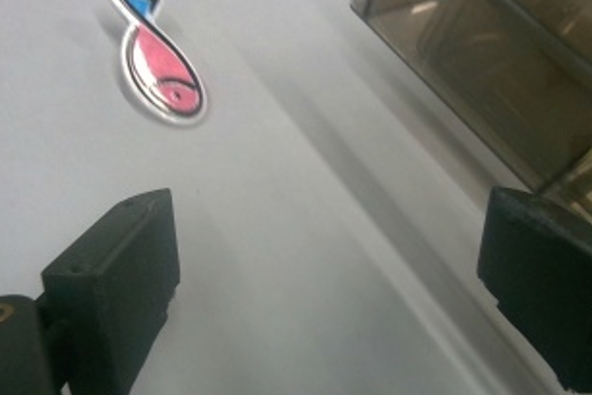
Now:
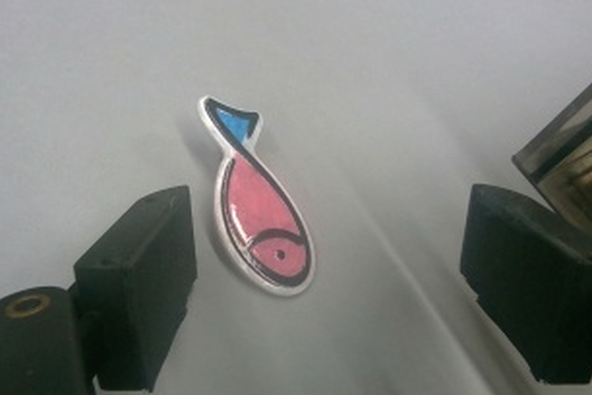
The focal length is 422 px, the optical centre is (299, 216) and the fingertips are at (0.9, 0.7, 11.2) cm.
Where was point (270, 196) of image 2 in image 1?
[169, 54]
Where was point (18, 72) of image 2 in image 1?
out of view
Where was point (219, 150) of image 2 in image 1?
[125, 21]
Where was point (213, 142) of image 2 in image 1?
[120, 15]
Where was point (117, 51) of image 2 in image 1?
out of view
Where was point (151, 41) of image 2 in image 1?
out of view
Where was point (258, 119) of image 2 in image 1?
[158, 0]
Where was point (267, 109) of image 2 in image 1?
[170, 0]
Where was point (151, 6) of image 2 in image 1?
out of view
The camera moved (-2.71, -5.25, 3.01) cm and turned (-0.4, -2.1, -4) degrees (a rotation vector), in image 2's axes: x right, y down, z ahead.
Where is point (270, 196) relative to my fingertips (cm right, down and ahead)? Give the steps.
Match in image 1: (169, 54)
Lens distortion: small
With the camera's turn undone = (169, 54) rotated by (0.4, 2.1, 4) degrees = (197, 44)
Shift in y = 44 - 196 = -152 px
Pixels from centre = 44 - 216 = -172 px
Depth = (focal length · move down - pixels from centre · move ahead) / shift = (422 · (-5.25) - (-172) · 3.01) / (-152) = (-2215.5 - (-517.72)) / (-152) = -1697.78 / (-152) = 11.2 cm
Right of the camera = (x - centre x) · depth / focal length = (270 - 299) · 11.2 / 422 = -0.8 cm
Down from the camera = (y - centre y) · depth / focal length = (196 - 216) · 11.2 / 422 = -0.5 cm
From the fingertips = (right, down, depth) - fingertips = (-0.8, -0.5, 11.2) - (0.9, 0.7, 11.2) = (-1.7, -1.2, 0.0) cm
If I closed now, would that point be between the fingertips? maybe
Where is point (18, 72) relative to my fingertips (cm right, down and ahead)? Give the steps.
Match in image 1: out of view, so can't triangulate
Estimated depth ≈ 11.8 cm
Right of the camera = (x - centre x) · depth / focal length = (18 - 299) · 11.8 / 422 = -7.9 cm
Down from the camera = (y - centre y) · depth / focal length = (72 - 216) · 11.8 / 422 = -4.0 cm
From the fingertips = (right, down, depth) - fingertips = (-7.9, -4.0, 11.8) - (0.9, 0.7, 11.2) = (-8.8, -4.7, 0.6) cm
If I closed now, would that point be between the fingertips? no
